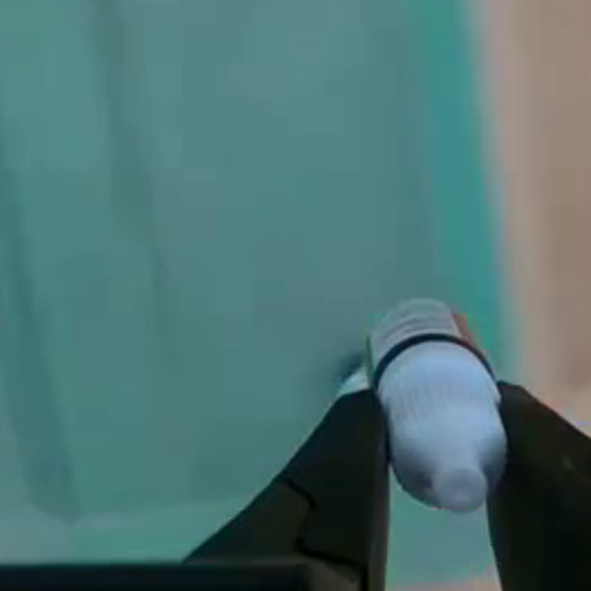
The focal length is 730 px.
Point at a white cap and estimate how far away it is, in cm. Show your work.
Pixel: (437, 390)
Endpoints: (427, 344), (462, 510)
Size in pixels = √((462 − 427)² + (510 − 344)²) = 170 px
Physical size ≈ 2.3 cm
Distance = focal length × physical size / size in pixels = 730 × 2.3 / 170 = 9.9 cm
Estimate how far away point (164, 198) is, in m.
0.255
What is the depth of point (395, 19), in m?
0.252
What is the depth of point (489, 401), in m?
0.094
